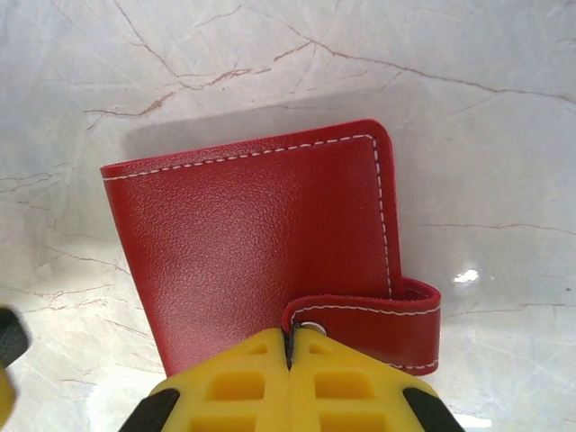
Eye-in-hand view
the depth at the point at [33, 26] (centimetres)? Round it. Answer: 10 cm.
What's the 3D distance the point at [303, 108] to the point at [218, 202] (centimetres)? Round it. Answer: 3 cm.
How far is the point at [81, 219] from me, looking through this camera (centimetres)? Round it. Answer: 12 cm.
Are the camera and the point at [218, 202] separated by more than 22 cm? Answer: No.
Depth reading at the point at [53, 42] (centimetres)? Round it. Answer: 10 cm.
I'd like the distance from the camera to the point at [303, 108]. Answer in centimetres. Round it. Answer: 9 cm.
